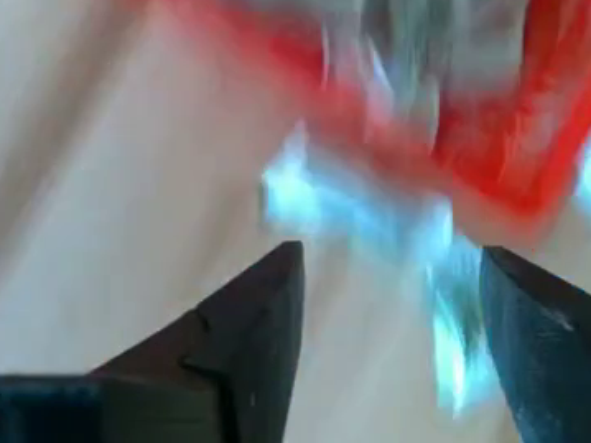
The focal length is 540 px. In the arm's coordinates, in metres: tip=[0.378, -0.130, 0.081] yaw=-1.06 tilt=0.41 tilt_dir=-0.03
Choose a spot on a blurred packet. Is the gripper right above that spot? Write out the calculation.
Blurred packet: at (356, 201)
Going straight down, the gripper lands at: (333, 236)
Offset right in the image ≈ 0.008 m
Offset up in the image ≈ 0.012 m
Image right, in the arm's axes = (cos(yaw), sin(yaw)) = (cos(-1.06), sin(-1.06)) = (0.489, -0.872)
Image up, in the arm's axes = (-sin(yaw), cos(yaw)) = (0.872, 0.489)
Move = offset right × image right + offset up × image up = 0.008 × (0.489, -0.872) + 0.012 × (0.872, 0.489) = (0.014, -0.001) m
New position = tip + move = (0.378, -0.130) + (0.014, -0.001) = (0.392, -0.131) m
Length of the move = √(0.014² + (-0.001)²) = 0.014 m
Lined up (within 0.02 m)? 0.014 < 0.02, so yes
